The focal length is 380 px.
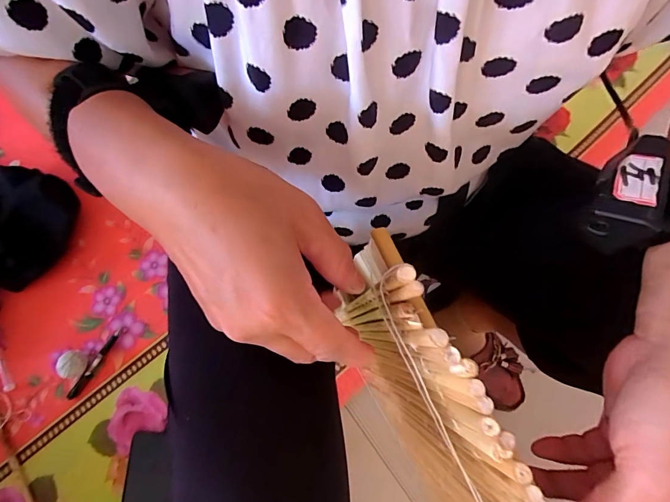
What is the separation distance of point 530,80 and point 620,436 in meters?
0.189

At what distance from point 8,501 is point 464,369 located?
75.8cm

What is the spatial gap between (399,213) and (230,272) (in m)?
0.203

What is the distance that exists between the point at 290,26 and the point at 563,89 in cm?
16.6

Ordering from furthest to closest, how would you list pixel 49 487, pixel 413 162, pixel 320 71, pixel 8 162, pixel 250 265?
1. pixel 8 162
2. pixel 49 487
3. pixel 413 162
4. pixel 320 71
5. pixel 250 265

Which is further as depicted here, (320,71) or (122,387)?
(122,387)

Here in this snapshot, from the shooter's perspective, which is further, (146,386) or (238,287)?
(146,386)

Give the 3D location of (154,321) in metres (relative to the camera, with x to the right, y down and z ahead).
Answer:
(-0.319, 0.123, 0.633)

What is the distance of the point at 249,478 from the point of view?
0.673 feet

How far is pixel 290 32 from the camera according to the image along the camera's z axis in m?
0.178

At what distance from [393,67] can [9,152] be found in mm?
846

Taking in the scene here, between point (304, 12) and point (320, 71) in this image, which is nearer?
point (304, 12)

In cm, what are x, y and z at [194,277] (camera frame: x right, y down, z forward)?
(-6.6, 1.2, 17.1)

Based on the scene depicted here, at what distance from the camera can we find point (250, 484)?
0.203 metres

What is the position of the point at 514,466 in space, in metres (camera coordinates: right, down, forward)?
(0.079, 0.096, 0.178)

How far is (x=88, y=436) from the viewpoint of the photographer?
575mm

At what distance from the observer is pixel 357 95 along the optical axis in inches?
7.93

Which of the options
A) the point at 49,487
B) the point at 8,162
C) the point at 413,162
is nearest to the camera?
the point at 413,162

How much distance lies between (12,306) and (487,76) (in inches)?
30.37

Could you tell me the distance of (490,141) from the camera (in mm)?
284

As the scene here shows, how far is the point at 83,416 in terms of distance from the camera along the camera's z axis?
584mm

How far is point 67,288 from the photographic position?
2.053 ft

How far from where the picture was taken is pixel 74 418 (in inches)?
22.89
